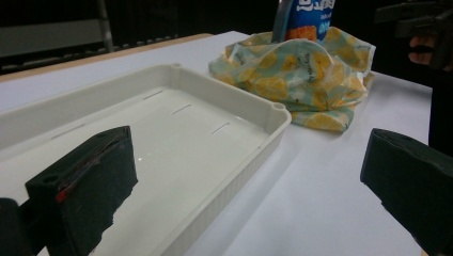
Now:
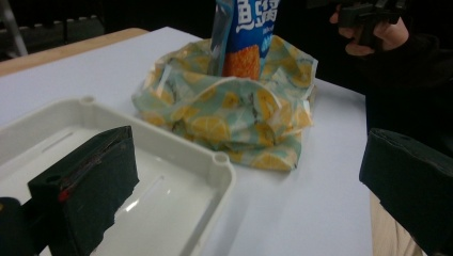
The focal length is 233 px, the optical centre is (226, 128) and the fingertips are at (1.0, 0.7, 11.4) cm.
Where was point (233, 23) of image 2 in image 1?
[294, 2]
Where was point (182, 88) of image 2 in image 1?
[248, 56]
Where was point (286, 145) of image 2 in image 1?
[339, 111]
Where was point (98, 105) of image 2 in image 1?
[184, 68]
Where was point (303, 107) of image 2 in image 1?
[357, 76]
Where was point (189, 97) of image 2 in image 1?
[254, 62]
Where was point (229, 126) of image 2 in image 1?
[286, 81]
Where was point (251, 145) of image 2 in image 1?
[305, 106]
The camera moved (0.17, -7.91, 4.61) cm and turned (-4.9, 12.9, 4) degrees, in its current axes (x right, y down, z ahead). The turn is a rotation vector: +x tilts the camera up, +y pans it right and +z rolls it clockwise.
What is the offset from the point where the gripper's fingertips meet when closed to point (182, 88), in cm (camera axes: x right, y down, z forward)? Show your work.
Match in image 1: (248, 56)
Lens distortion: small
Without the rotation = (248, 56) rotated by (4.9, -12.9, -4) degrees = (189, 33)
Shift in y = 33 − 88 = -55 px
Pixels from centre = 33 − 128 = -95 px
Depth = (focal length × move down − pixels from centre × move ahead) ÷ shift = (233 × (-7.91) − (-95) × 4.61) ÷ (-55) = (-1843.03 − (-437.95)) ÷ (-55) = -1405.08 ÷ (-55) = 25.5 cm
Right of the camera = (x − centre x) × depth ÷ focal length = (182 − 226) × 25.5 ÷ 233 = -4.8 cm
Down from the camera = (y − centre y) × depth ÷ focal length = (88 − 128) × 25.5 ÷ 233 = -4.4 cm
Offset = (right, down, depth) − fingertips = (-4.8, -4.4, 25.5) − (1.0, 0.7, 11.4) = (-5.8, -5.1, 14.1) cm
Would the fingertips close on that exact spot? no
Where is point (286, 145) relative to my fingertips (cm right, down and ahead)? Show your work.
Match in image 1: (339, 111)
Lens distortion: small
Without the rotation = (339, 111) rotated by (4.9, -12.9, -4) degrees = (279, 87)
Shift in y = 87 − 145 = -58 px
Pixels from centre = 87 − 128 = -41 px
Depth = (focal length × move down − pixels from centre × move ahead) ÷ shift = (233 × (-7.91) − (-41) × 4.61) ÷ (-58) = (-1843.03 − (-189.01)) ÷ (-58) = -1654.02 ÷ (-58) = 28.5 cm
Right of the camera = (x − centre x) × depth ÷ focal length = (286 − 226) × 28.5 ÷ 233 = 7.3 cm
Down from the camera = (y − centre y) × depth ÷ focal length = (145 − 128) × 28.5 ÷ 233 = 2.1 cm
Offset = (right, down, depth) − fingertips = (7.3, 2.1, 28.5) − (1.0, 0.7, 11.4) = (6.3, 1.4, 17.1) cm
Would the fingertips close on that exact spot? no
